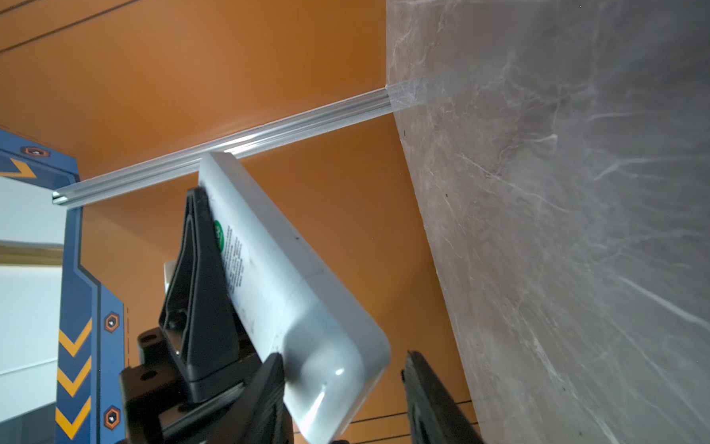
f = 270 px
Input: Please report the distance between the lens and point (x=381, y=130). (Unit: centimetres)
Output: 64.6
Input: How far from the camera would you say point (x=489, y=390) is? (Unit: centimetres)
Output: 37.2
Input: Give the 3D distance separating point (x=183, y=73) and point (x=489, y=390). (Unit: centimetres)
Output: 68.2
Input: How far off is point (x=630, y=340) from whoever took this picture? (Unit: centimetres)
Output: 12.6
Input: Which is closest to the camera between point (x=183, y=73) and point (x=411, y=6)?
Output: point (x=411, y=6)
